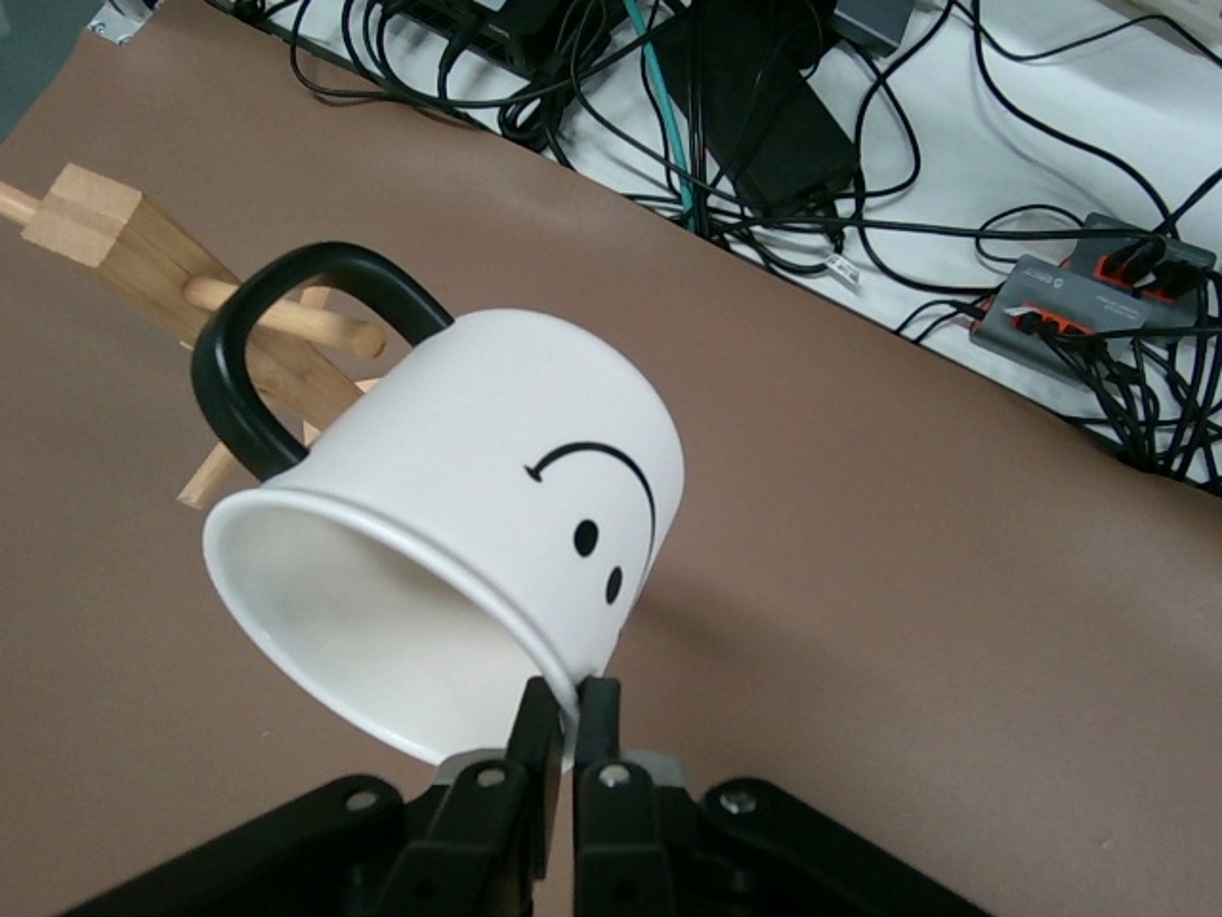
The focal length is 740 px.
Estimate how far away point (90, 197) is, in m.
0.199
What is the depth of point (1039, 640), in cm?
49.5
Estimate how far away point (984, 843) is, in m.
0.467
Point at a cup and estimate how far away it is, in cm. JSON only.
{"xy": [455, 545], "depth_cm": 13.6}
